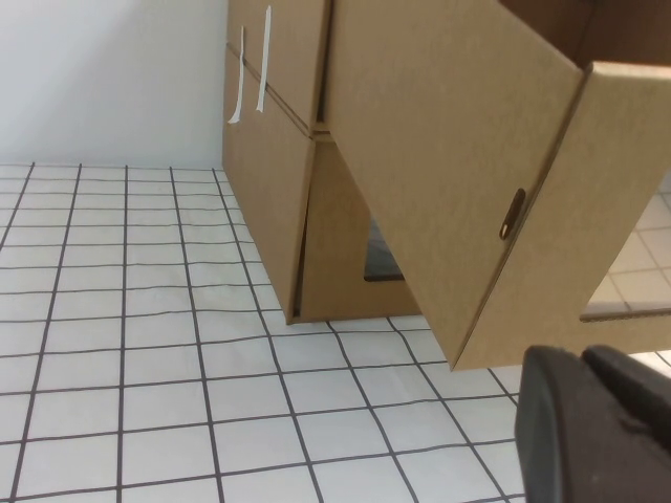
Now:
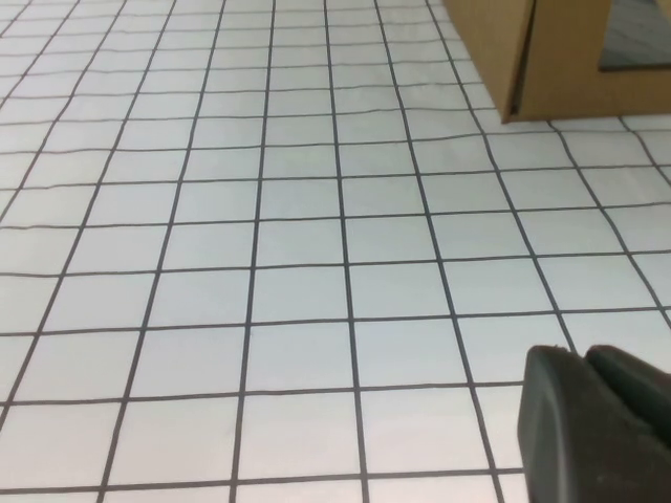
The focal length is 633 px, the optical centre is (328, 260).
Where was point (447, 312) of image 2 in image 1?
out of view
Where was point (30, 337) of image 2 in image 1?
out of view
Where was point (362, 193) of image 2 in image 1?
[145, 401]
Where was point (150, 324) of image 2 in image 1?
out of view
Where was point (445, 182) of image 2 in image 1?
[230, 387]
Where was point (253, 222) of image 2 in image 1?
[19, 443]
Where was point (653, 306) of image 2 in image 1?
out of view
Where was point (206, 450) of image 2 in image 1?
out of view
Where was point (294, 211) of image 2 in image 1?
[67, 427]
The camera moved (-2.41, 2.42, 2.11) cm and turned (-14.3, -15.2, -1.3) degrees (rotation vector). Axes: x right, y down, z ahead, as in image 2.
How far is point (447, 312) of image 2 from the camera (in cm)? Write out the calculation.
Match in image 1: out of view, so can't triangulate
Estimated depth ≈ 29.4 cm
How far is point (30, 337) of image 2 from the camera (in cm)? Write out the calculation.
Match in image 1: out of view, so can't triangulate
Estimated depth ≈ 28.7 cm
